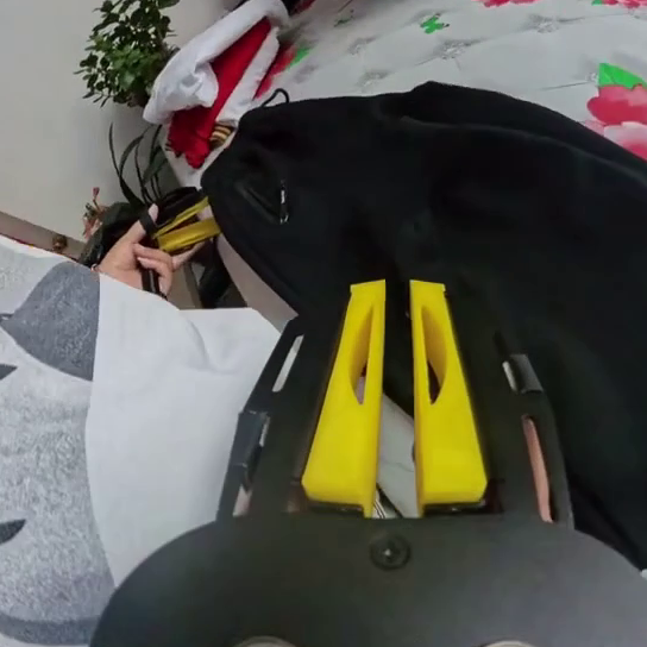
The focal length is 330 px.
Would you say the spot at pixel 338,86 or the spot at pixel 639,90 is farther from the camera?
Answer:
The spot at pixel 338,86
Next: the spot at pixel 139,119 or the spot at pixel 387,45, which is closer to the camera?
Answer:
The spot at pixel 387,45
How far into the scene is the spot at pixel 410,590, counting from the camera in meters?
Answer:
Around 0.041 m
